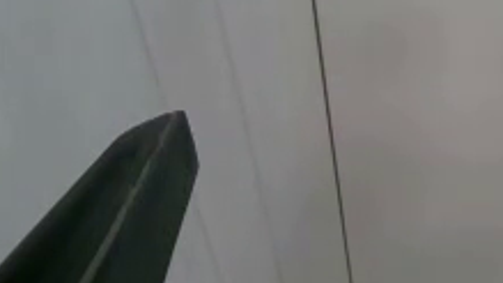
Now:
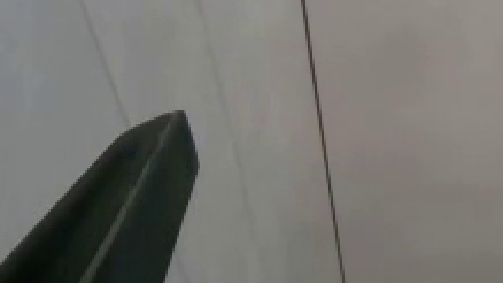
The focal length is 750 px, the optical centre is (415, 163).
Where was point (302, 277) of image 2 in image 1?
out of view
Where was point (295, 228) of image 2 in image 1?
out of view
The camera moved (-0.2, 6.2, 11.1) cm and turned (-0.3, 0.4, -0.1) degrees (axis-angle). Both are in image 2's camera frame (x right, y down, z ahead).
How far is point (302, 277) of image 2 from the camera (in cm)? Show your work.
Match in image 1: out of view, so can't triangulate
Estimated depth ~ 64.2 cm
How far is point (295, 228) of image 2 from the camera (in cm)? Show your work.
Match in image 1: out of view, so can't triangulate
Estimated depth ~ 59.8 cm
